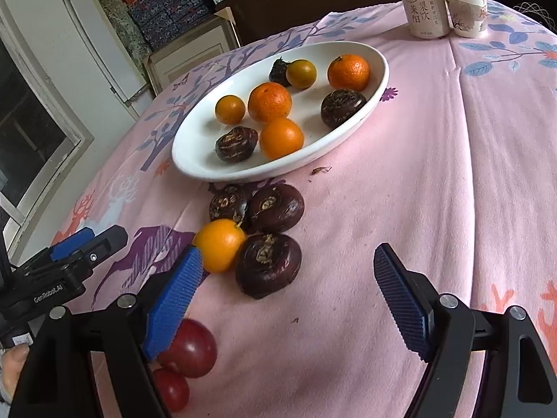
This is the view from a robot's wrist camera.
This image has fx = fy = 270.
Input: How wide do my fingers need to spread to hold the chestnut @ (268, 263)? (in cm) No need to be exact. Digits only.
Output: 5
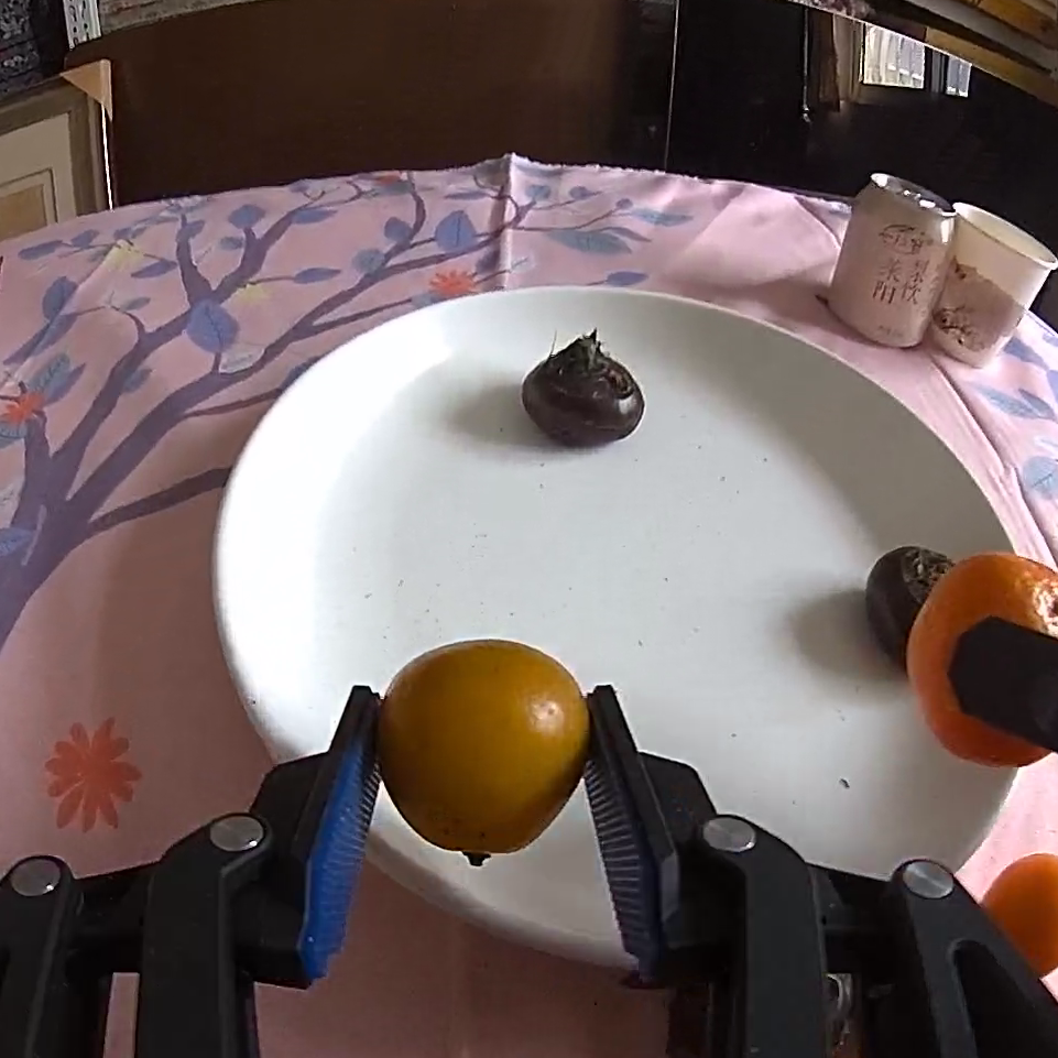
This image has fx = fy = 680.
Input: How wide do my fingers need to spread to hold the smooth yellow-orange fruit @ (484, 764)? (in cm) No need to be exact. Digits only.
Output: 3
